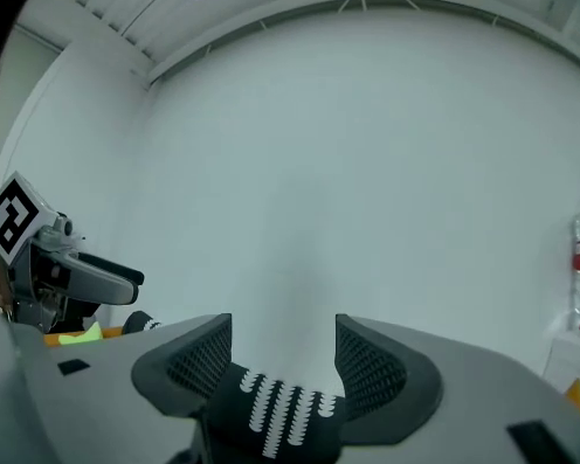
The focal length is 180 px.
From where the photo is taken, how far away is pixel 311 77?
0.653m

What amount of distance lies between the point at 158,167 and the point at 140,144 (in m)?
0.528

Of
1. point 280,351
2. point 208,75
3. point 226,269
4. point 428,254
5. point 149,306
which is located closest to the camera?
point 428,254

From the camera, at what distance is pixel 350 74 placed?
0.595m

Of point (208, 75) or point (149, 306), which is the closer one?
point (149, 306)

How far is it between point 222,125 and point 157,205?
571 millimetres

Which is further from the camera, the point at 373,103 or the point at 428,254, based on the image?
the point at 373,103

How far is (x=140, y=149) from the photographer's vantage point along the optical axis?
3.463 feet

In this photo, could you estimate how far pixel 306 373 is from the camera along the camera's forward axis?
1.549ft

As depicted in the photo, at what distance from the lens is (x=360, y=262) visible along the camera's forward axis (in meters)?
0.489

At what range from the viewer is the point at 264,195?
624 millimetres

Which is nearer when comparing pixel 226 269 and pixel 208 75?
pixel 226 269

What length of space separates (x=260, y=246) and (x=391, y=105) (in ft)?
2.304

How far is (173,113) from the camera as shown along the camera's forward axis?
97.1cm

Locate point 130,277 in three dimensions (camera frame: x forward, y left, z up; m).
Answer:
(0.191, 0.223, -0.066)

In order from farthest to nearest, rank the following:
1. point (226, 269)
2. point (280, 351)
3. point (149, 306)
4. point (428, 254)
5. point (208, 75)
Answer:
point (208, 75)
point (149, 306)
point (226, 269)
point (280, 351)
point (428, 254)

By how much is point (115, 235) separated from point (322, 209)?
4.871 ft

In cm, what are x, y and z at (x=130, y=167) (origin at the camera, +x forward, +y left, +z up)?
(107.0, 128.4, 52.0)

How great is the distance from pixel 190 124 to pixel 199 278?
89.7 cm

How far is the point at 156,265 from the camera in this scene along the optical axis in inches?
30.29

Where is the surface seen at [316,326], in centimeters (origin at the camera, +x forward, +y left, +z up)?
(49.5, -8.1, -28.3)

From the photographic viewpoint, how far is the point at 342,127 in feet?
1.874

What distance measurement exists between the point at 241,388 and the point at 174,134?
134.7 centimetres
